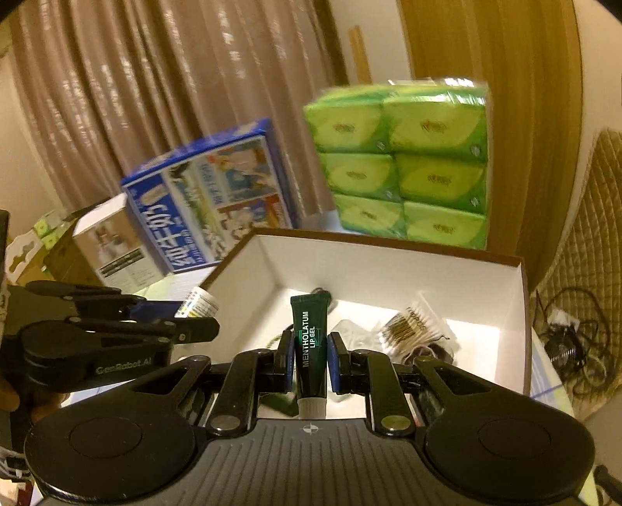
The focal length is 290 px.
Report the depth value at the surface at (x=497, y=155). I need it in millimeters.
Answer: I'd estimate 504 mm.
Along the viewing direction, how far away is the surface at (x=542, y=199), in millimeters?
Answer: I'd estimate 551 mm.
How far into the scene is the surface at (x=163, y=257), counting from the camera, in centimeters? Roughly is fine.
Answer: Close to 52 cm.
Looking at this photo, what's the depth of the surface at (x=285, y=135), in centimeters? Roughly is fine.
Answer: The depth is 117 cm.
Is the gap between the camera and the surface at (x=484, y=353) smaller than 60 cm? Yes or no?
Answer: Yes
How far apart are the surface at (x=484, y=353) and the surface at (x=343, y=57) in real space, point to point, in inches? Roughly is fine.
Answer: I'd say 45 in.
